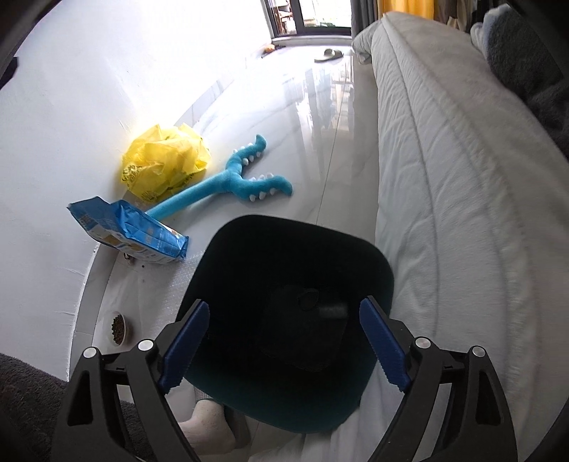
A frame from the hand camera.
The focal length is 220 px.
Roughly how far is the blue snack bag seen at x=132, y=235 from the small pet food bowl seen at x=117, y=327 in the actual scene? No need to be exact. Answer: 39 cm.
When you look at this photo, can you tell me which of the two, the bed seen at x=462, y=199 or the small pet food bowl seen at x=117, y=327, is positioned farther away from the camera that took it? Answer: The small pet food bowl.
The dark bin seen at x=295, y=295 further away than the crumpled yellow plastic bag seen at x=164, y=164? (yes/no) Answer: No.
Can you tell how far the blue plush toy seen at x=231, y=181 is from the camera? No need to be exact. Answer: 62 cm.
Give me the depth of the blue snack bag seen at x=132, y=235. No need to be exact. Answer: 40 cm.
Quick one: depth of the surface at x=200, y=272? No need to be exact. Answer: 25 cm.
